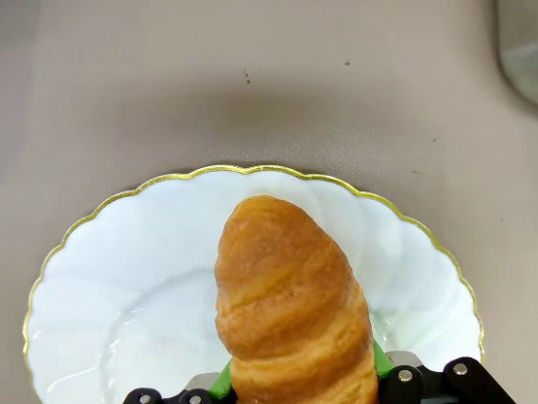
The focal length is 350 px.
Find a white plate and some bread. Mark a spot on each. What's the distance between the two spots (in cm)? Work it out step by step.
White plate: at (119, 319), depth ≈ 13.0 cm
Bread: at (294, 329), depth ≈ 9.1 cm
Offset in the image plane ≈ 6.8 cm
Depth offset = 13.0 - 9.1 = 3.9 cm
Straight-line distance = sqrt(offset in the image plane^2 + depth offset^2) = sqrt(6.8^2 + 3.9^2) = 7.8 cm
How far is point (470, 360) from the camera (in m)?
0.098
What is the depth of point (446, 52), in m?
0.112
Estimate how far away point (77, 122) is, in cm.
11.5
